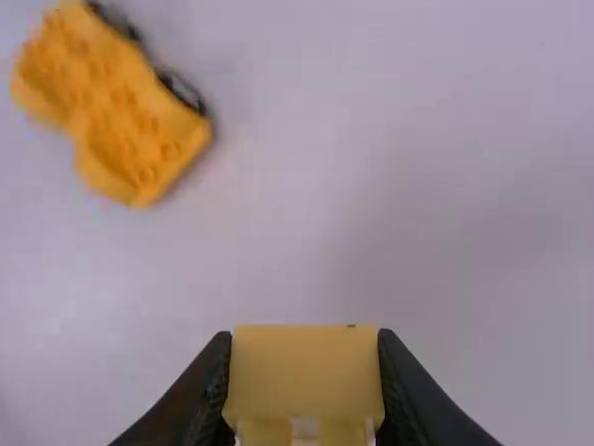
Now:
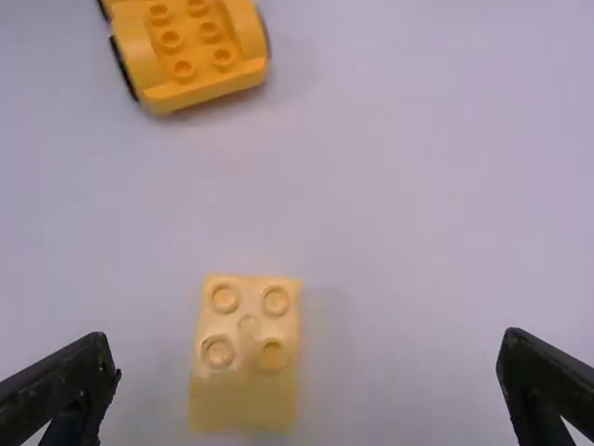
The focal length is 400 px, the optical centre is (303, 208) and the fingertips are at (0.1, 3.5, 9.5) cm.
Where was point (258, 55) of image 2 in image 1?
[193, 129]
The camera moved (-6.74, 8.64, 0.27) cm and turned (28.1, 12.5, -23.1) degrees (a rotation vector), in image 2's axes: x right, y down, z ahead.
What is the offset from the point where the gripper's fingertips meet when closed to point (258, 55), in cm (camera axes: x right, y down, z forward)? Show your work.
In image 1: (193, 129)
Lens distortion: small
Without the rotation = (193, 129) rotated by (-28.1, -12.5, 23.1) degrees = (96, 266)
Parallax in y = 266 − 55 = 211 px
Pixels from centre = 266 − 208 = 58 px
Depth = (focal length × move down − pixels from centre × move ahead) ÷ parallax = (400 × 8.64 − 58 × 0.27) ÷ 211 = (3456 − 15.66) ÷ 211 = 3440.34 ÷ 211 = 16.3 cm
Right of the camera = (x − centre x) × depth ÷ focal length = (258 − 303) × 16.3 ÷ 400 = -1.8 cm
Down from the camera = (y − centre y) × depth ÷ focal length = (55 − 208) × 16.3 ÷ 400 = -6.2 cm
Offset = (right, down, depth) − fingertips = (-1.8, -6.2, 16.3) − (0.1, 3.5, 9.5) = (-1.9, -9.7, 6.8) cm
Between the fingers? no
